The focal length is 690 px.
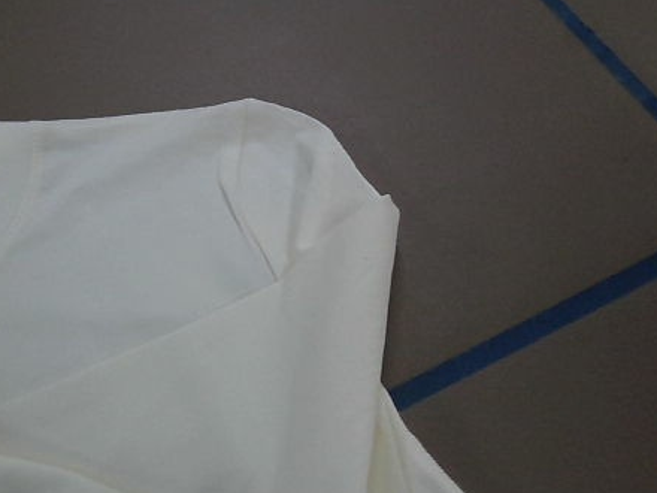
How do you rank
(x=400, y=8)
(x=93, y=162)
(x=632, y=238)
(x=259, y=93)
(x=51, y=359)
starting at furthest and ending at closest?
(x=400, y=8), (x=259, y=93), (x=93, y=162), (x=632, y=238), (x=51, y=359)

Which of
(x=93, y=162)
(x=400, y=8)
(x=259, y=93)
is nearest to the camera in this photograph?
(x=93, y=162)

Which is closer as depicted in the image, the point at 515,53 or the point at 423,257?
the point at 423,257

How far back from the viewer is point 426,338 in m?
0.302

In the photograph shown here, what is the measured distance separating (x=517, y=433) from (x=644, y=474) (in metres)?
0.048

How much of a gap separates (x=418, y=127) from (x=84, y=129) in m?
0.174

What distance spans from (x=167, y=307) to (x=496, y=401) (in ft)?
0.479

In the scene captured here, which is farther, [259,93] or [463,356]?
[259,93]

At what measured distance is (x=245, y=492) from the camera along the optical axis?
26.7 centimetres

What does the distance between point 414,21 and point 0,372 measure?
0.280 meters

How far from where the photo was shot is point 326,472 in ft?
0.887

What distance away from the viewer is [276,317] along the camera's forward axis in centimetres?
30.5

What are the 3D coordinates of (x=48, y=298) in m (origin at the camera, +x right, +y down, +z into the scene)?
(-0.127, 0.023, 0.311)

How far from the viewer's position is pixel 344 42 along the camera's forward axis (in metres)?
0.386

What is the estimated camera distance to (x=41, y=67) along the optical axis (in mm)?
381

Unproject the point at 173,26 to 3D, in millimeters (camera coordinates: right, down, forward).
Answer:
(-89, -127, 395)

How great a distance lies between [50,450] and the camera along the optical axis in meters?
0.278

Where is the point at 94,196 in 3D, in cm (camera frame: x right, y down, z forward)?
(-11.5, -2.5, 33.8)

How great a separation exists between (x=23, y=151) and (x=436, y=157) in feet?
0.692

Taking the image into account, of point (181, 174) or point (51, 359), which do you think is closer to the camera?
point (51, 359)

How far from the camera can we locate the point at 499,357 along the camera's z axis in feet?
0.974

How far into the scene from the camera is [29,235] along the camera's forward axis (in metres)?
0.327

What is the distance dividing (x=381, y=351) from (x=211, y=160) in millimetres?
131
